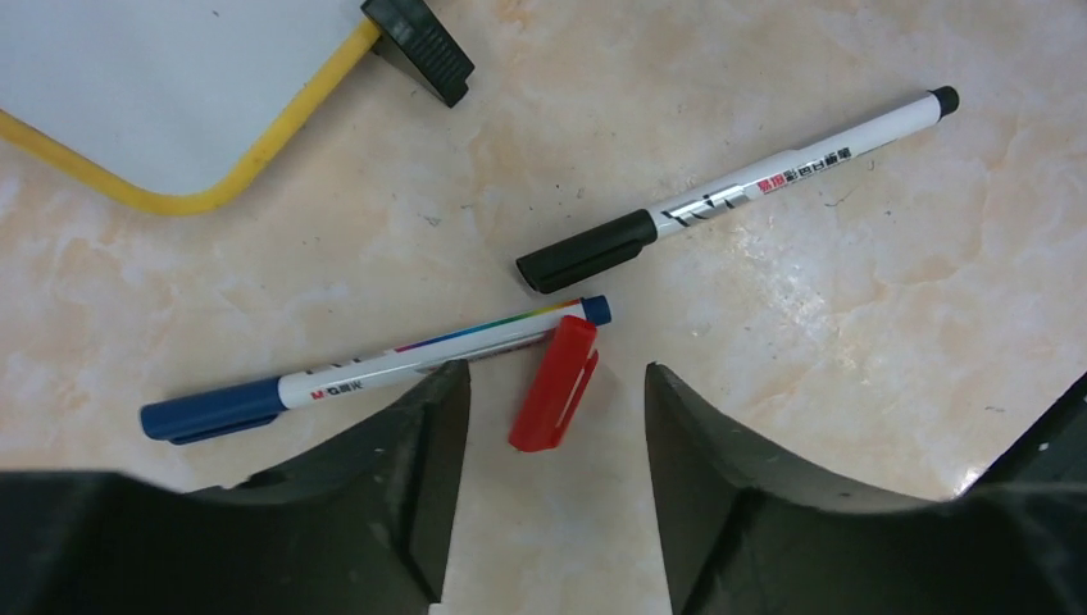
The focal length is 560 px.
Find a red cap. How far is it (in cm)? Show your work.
Position in the image: (572, 358)
Endpoints: (529, 451), (587, 322)
Span in pixels = sqrt((587 - 529)**2 + (451 - 322)**2) = 141 px
Physical span ~ 4.2 cm
Distance from the camera = focal length * physical span / span in pixels = 560 * 4.2 / 141 = 16.7 cm
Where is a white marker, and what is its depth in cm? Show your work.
Position in the image: (609, 244)
Endpoints: (525, 279), (958, 104)
Span in pixels = sqrt((958 - 525)**2 + (279 - 104)**2) = 467 px
Physical span ~ 14.1 cm
Distance from the camera = focal length * physical span / span in pixels = 560 * 14.1 / 467 = 16.9 cm
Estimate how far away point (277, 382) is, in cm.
16.4
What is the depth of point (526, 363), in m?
0.172
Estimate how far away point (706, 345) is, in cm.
17.2
